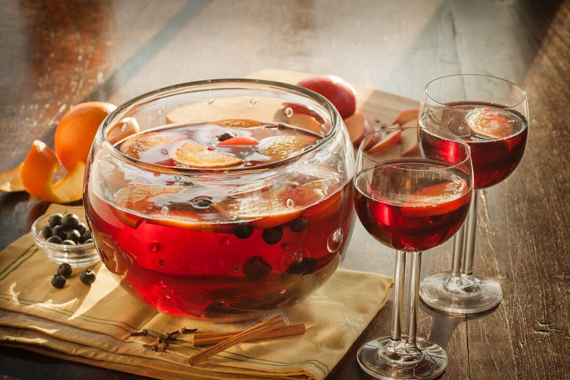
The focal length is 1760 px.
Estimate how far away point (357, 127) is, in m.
1.869
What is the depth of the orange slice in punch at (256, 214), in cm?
140.4
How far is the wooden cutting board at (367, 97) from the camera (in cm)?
197.4
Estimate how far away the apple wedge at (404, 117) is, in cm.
189.2
